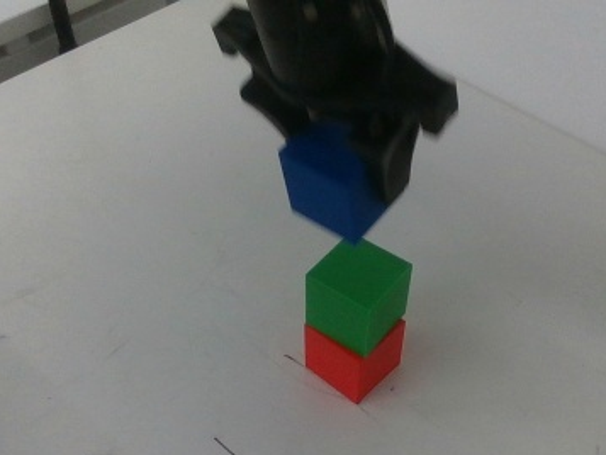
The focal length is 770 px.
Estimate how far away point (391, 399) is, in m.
0.546
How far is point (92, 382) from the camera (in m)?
0.550
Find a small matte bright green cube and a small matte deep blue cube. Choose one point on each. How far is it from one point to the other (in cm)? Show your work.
Small matte bright green cube: at (360, 279), depth: about 48.3 cm
Small matte deep blue cube: at (330, 192), depth: about 40.0 cm
Offset across the image: about 4.7 cm
Depth offset = 48.3 - 40.0 = 8.3 cm
Total distance = sqrt(offset across the image^2 + depth offset^2) = sqrt(4.7^2 + 8.3^2) = 9.5 cm
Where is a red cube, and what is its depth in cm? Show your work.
Location: (352, 372)
Edge pixels: (308, 365), (399, 360)
Apparent span = sqrt((399 - 308)^2 + (365 - 360)^2) = 91 px
Real span: about 6.6 cm
Depth = focal length * real span / apparent span = 770 * 6.6 / 91 = 55.8 cm
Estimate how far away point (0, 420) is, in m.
0.529
